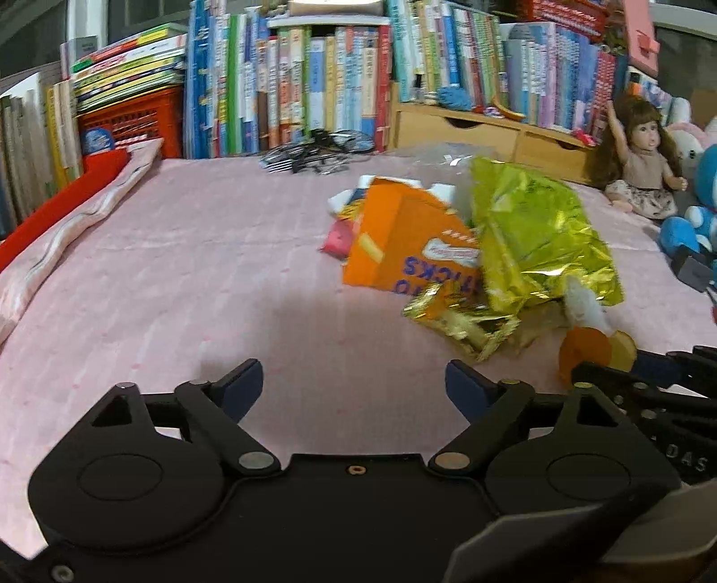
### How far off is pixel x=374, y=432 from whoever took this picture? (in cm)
16 cm

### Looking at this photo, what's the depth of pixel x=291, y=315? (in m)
0.23 m

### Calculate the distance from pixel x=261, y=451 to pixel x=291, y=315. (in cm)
17 cm

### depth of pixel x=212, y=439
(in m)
0.06 m

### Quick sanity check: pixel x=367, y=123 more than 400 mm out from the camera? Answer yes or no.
yes

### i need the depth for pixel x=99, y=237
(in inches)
12 in

